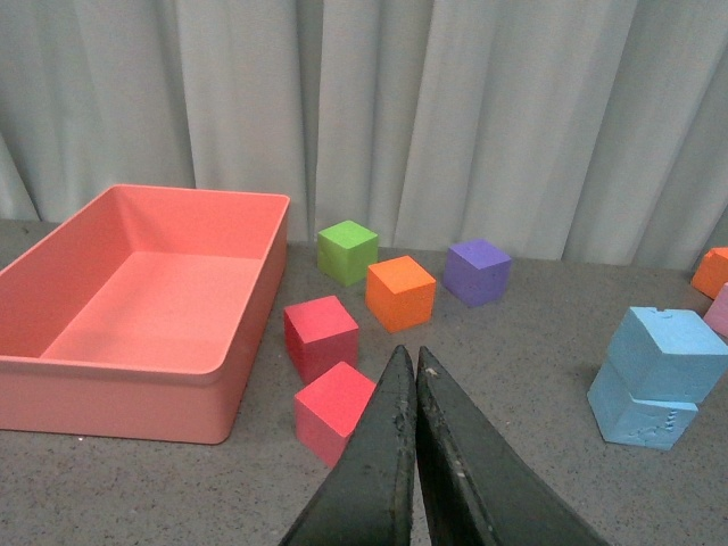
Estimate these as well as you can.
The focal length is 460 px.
- If two balls were rolled at equal speed straight from the camera, one to the purple cube at [476, 266] and one to the pink cube at [330, 406], which object would be hit later, the purple cube at [476, 266] or the pink cube at [330, 406]?
A: the pink cube
B: the purple cube
- B
- If the photo were rotated 180 degrees, would the purple cube at [476, 266] be to the right or left of the pink cube at [330, 406]?
A: left
B: right
- A
- Does the pink cube at [330, 406] fall short of being as close to the camera as the purple cube at [476, 266]?
A: yes
B: no
- B
- After rotating the frame by 180°, which direction from the purple cube at [476, 266], left or right, would you look to find the pink cube at [330, 406]?
A: right
B: left
- A
